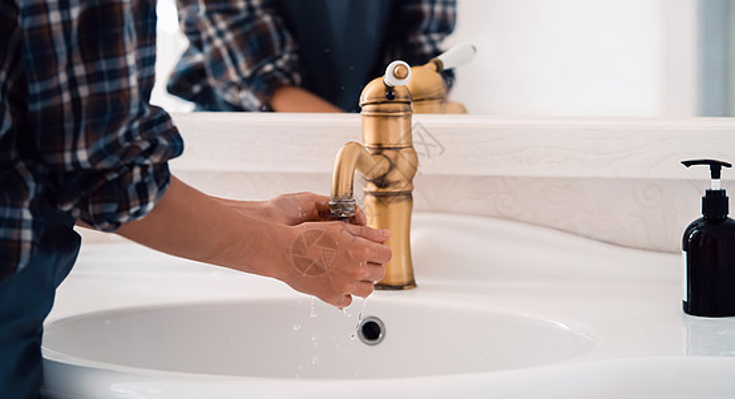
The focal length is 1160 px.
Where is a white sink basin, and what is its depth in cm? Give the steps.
Pixel: (311, 341)
Endpoints: (44, 341), (590, 341)
Size in pixels = 590 - 44 = 546 px
Actual size: about 50.0 cm
Distance = focal length * actual size / size in pixels = 1160 * 50.0 / 546 = 106.2 cm
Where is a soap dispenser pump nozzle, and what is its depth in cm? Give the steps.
Pixel: (714, 192)
Endpoints: (707, 160), (718, 218)
Size in pixels = sqrt((718 - 707)^2 + (218 - 160)^2) = 59 px
Actual size: about 5.1 cm
Distance = focal length * actual size / size in pixels = 1160 * 5.1 / 59 = 100.3 cm
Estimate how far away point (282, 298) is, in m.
1.083
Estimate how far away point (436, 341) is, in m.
1.056
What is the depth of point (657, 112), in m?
1.168
